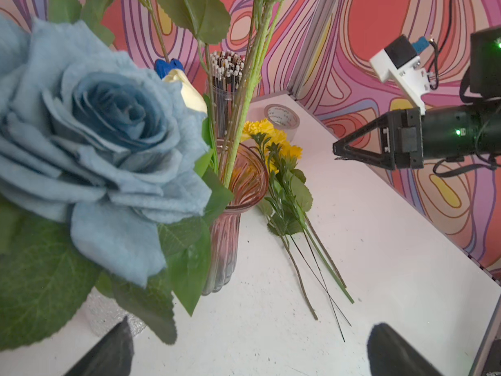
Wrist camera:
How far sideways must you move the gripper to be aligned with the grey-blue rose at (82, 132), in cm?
5.2 to the left

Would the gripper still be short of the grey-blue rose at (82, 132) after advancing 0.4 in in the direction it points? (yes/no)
yes

